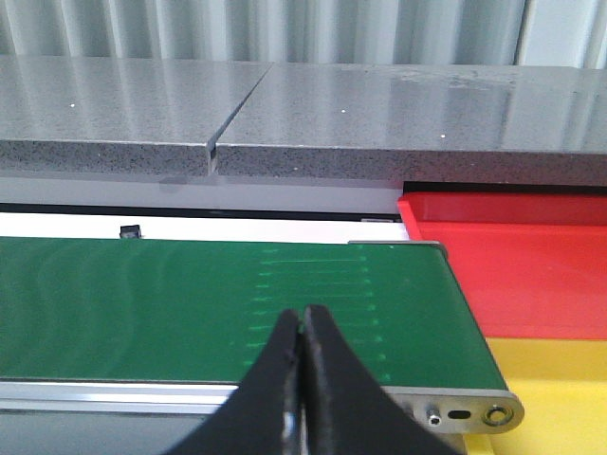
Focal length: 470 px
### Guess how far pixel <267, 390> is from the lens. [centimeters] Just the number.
7.7

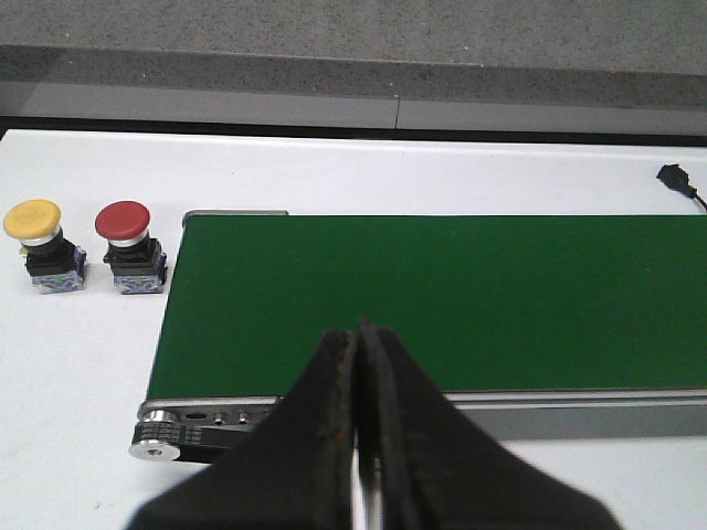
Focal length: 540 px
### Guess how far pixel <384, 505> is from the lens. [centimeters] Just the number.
7.9

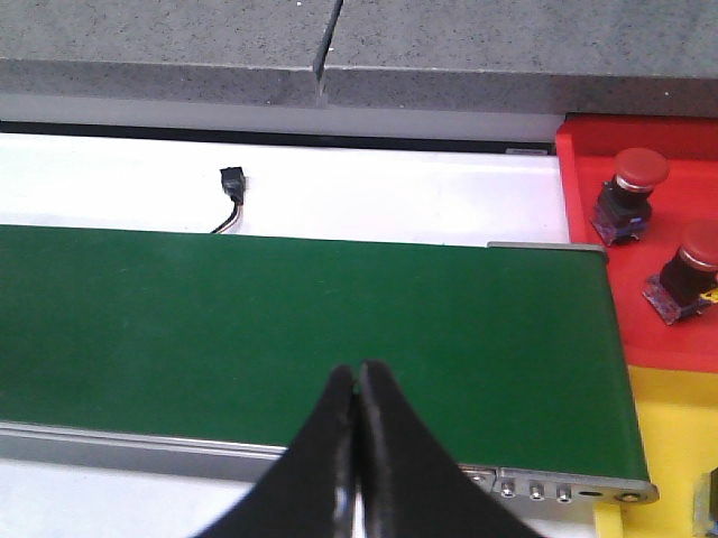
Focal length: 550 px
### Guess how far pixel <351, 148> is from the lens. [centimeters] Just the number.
55.6

